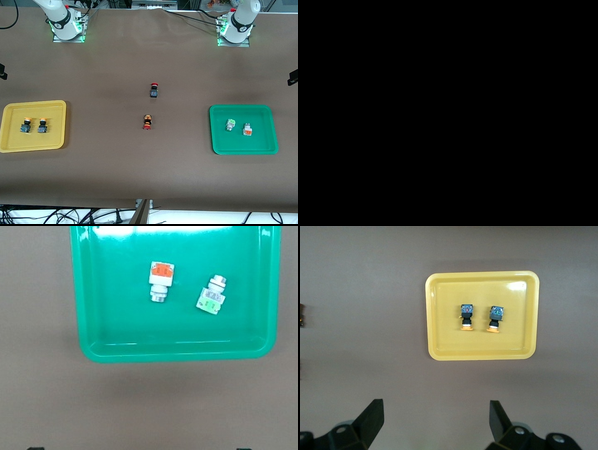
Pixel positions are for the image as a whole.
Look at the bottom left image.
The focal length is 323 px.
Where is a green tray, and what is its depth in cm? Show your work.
Pixel: (126, 323)
Edges: (74, 281), (278, 276)
Size in the image = sqrt((278 - 74)**2 + (281 - 276)**2) = 204 px
Real size ~ 33.1 cm
Distance = focal length * real size / size in the image = 323 * 33.1 / 204 = 52.4 cm
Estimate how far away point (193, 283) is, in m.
0.551
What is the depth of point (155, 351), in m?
0.551
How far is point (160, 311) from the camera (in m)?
0.560
